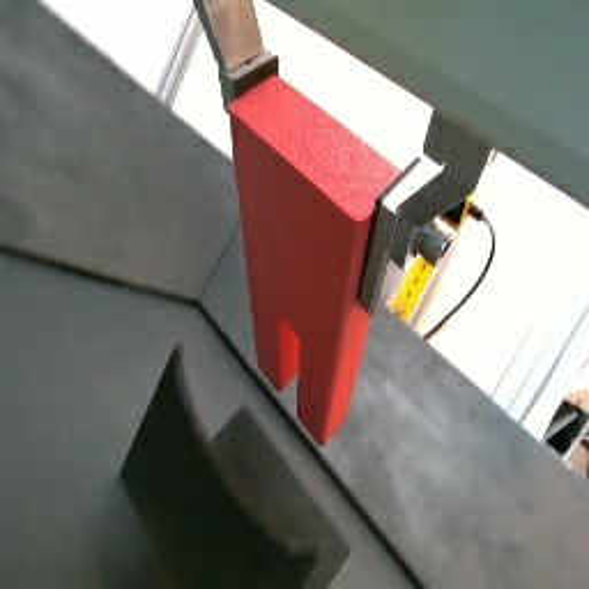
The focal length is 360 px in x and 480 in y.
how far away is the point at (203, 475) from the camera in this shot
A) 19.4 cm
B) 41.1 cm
A)
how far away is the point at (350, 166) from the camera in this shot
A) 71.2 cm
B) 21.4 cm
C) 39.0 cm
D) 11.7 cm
D)
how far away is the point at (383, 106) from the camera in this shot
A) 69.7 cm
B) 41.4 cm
A)
